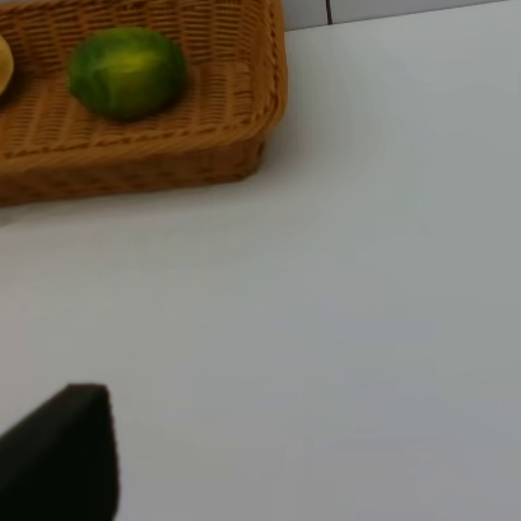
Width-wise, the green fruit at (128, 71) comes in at eighty-one millimetres.
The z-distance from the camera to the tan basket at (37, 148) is four hundred ninety-six millimetres.
